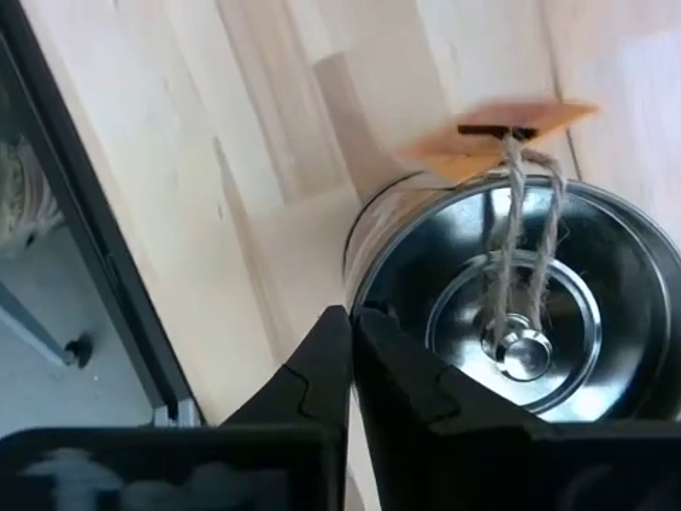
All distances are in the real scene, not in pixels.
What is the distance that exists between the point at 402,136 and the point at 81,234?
14.7 centimetres

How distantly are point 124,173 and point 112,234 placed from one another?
0.029 meters

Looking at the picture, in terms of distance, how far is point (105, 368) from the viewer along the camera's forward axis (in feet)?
3.489

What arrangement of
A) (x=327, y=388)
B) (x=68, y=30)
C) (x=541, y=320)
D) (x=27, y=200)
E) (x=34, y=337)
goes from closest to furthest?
(x=327, y=388)
(x=541, y=320)
(x=68, y=30)
(x=27, y=200)
(x=34, y=337)

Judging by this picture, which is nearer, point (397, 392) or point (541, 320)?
point (397, 392)

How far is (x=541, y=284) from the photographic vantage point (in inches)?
4.77

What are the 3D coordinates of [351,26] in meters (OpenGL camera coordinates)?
(0.004, 0.097, -0.195)

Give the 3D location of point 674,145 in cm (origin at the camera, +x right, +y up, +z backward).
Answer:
(14.5, 4.8, -20.7)

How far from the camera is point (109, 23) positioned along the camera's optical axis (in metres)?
0.192

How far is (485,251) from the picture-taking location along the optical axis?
4.87 inches

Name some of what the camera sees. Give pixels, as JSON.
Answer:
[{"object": "orange tag", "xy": [511, 119]}]

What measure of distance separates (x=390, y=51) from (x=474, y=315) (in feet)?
0.416

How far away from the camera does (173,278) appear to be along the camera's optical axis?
217 mm

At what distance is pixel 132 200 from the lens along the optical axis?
20.8 cm

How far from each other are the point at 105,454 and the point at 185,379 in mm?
201

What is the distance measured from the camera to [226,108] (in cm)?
20.1

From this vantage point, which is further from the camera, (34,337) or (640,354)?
(34,337)

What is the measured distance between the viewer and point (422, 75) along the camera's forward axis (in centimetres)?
20.1
